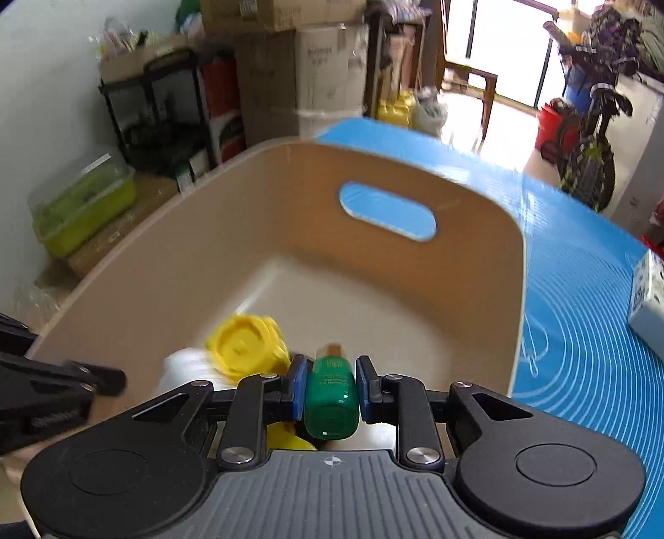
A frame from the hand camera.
1. Depth reading at the surface at <524, 343> in inches? Digits only.
9.9
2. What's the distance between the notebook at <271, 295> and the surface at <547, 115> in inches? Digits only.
Can't see any notebook
3. small green bottle visible? Answer yes or no.
Yes
